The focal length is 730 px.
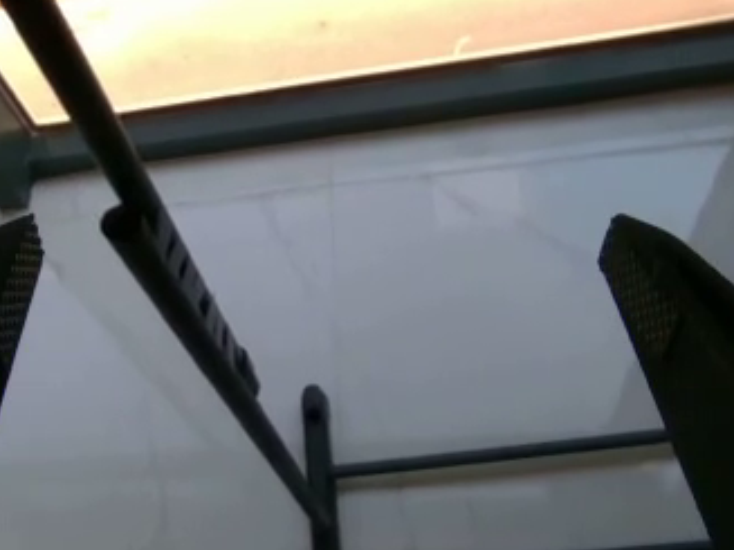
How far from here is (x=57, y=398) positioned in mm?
936

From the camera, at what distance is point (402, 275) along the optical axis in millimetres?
992

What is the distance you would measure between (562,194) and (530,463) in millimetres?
362

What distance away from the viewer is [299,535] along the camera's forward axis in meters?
0.855

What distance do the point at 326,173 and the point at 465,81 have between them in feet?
0.769

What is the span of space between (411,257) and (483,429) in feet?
0.796

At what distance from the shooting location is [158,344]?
38.13 inches

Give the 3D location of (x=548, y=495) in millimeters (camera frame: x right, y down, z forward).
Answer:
(195, 241, 859)

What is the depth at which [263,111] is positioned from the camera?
107.9 centimetres

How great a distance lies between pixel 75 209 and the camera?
107.0 centimetres

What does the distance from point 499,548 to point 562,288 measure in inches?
12.77

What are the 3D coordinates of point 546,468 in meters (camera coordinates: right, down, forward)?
(0.196, 0.215, 0.873)

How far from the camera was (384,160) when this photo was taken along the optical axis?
107.0 cm

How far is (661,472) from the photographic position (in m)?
0.865

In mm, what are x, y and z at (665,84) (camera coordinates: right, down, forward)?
(403, -264, 1077)

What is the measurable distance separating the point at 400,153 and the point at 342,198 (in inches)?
4.27

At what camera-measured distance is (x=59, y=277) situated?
102.3cm

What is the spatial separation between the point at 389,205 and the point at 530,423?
341 mm
